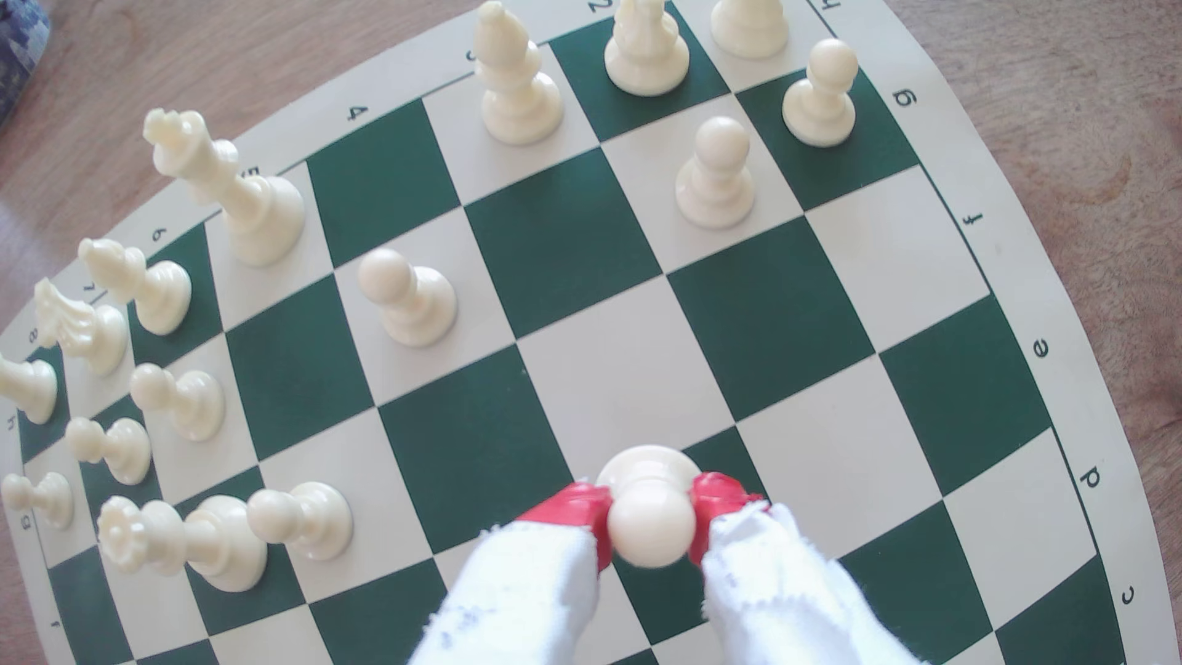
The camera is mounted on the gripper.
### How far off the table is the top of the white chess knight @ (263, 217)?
It reaches 61 mm.

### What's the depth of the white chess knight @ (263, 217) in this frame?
Somewhere near 174 mm.

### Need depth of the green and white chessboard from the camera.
The green and white chessboard sits about 175 mm away.

